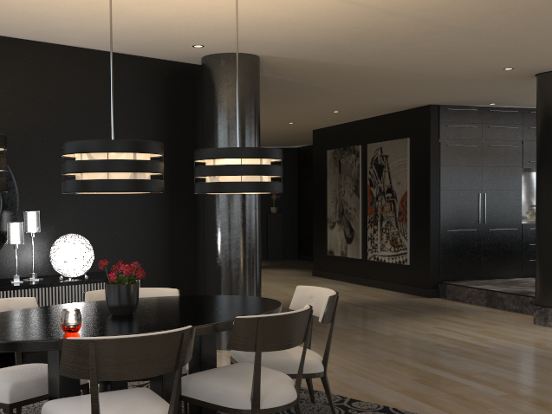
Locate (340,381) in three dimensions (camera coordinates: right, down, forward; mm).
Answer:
(491, 1327, 5827)

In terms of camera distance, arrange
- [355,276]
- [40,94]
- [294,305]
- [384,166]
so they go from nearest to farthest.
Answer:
[294,305] < [40,94] < [384,166] < [355,276]

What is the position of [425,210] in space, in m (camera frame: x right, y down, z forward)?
(2.11, 0.05, 11.15)

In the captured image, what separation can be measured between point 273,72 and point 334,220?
19.1 ft

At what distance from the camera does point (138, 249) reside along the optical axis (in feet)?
23.0

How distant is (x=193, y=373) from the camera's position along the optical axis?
4085 mm

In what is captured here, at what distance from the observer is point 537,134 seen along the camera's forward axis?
866 cm

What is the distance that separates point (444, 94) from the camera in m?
10.1

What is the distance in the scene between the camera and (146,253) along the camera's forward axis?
7.08 meters

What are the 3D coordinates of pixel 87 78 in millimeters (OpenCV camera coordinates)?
(-1656, -1129, 6638)

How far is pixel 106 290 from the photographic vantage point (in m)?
3.98

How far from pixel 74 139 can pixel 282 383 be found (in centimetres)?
344

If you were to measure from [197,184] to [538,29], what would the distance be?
344 centimetres

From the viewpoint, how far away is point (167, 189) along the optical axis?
286 inches

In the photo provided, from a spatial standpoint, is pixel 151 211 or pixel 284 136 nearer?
pixel 151 211

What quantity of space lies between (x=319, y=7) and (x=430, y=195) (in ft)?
19.6

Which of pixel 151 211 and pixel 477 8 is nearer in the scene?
pixel 477 8

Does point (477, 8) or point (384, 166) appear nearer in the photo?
point (477, 8)

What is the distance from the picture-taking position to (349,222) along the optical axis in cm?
1310

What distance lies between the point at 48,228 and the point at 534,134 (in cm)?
793

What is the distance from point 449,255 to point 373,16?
6.00 m

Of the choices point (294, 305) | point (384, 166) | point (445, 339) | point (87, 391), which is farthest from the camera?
point (384, 166)

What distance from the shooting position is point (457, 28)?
6.29 m
